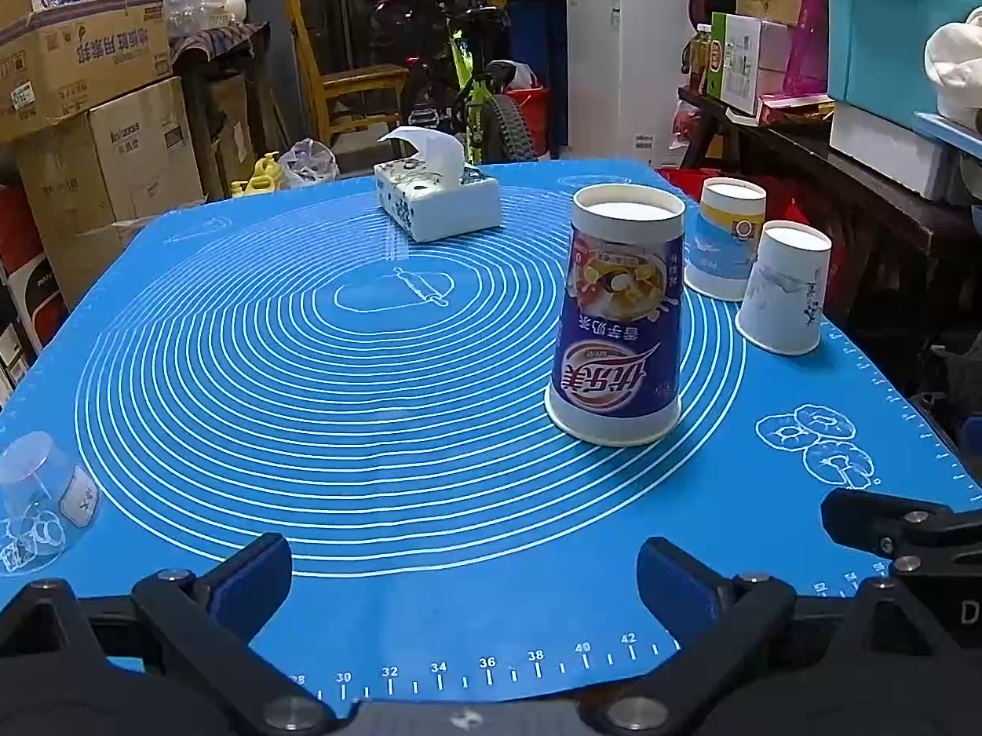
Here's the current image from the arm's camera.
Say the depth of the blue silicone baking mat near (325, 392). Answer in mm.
The camera is 366 millimeters from the blue silicone baking mat near (325, 392).
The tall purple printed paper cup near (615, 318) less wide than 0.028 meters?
No
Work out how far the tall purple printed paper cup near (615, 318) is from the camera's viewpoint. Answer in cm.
It's roughly 27.4 centimeters from the lens.
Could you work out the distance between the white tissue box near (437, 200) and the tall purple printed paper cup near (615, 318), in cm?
Estimated: 30.0 centimeters.
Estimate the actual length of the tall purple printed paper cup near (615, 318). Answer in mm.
It measures roughly 138 millimeters.
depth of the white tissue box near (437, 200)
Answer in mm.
The depth is 515 millimeters.
